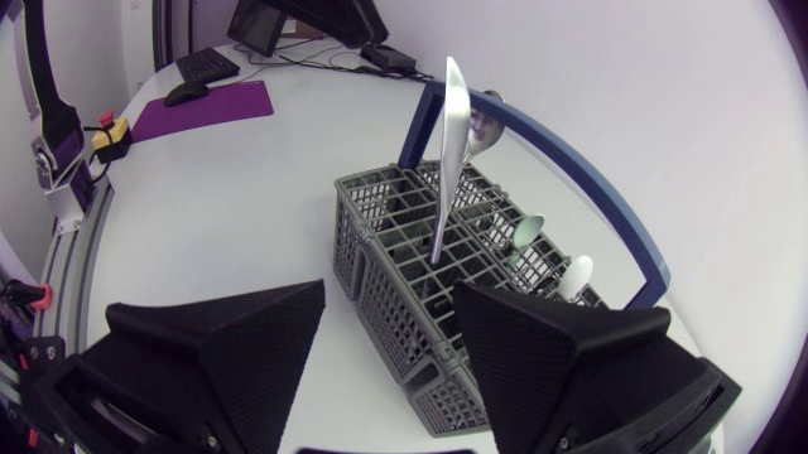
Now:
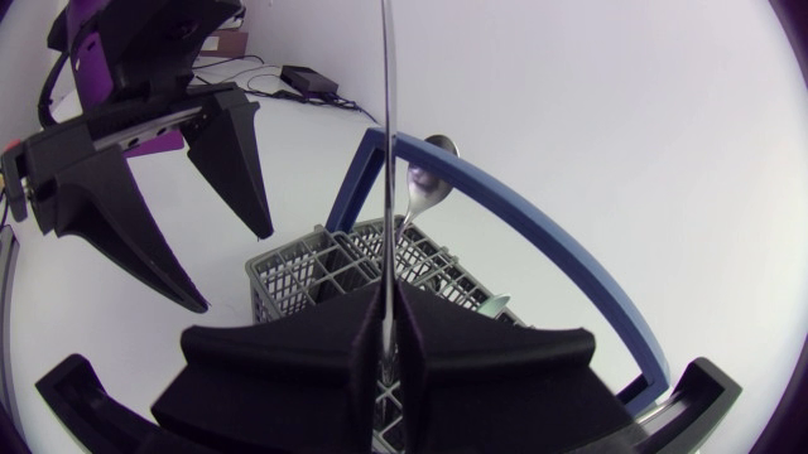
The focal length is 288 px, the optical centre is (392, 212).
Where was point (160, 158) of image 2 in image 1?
[252, 121]
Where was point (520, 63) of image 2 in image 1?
[580, 37]
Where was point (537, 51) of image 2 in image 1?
[594, 25]
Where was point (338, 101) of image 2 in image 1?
[417, 75]
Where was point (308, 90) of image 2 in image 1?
[388, 65]
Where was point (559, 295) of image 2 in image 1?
[614, 264]
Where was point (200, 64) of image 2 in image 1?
[281, 45]
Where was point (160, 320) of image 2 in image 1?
[247, 241]
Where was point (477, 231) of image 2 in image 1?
[541, 195]
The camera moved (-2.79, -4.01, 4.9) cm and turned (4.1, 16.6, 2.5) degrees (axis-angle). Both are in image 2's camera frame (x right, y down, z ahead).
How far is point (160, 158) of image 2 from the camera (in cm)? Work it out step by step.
Match in image 1: (252, 121)
Lens distortion: too large to triangulate
Depth ≈ 36.6 cm
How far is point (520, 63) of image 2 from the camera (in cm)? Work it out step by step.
Match in image 1: (580, 37)
Lens distortion: too large to triangulate
Depth ≈ 51.8 cm
